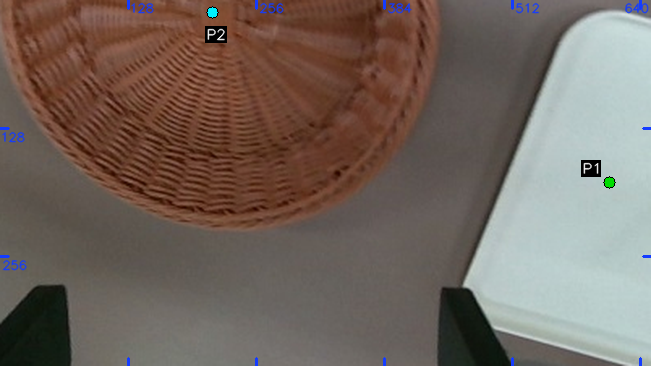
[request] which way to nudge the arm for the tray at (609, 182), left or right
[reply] right
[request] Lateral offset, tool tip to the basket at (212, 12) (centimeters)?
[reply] 5.1 to the left
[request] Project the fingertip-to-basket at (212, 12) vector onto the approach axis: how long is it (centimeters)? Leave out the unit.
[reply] 29.3
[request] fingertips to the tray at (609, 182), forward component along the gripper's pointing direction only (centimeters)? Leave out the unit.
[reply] 28.8
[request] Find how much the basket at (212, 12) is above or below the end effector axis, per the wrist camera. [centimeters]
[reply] 6.1 up
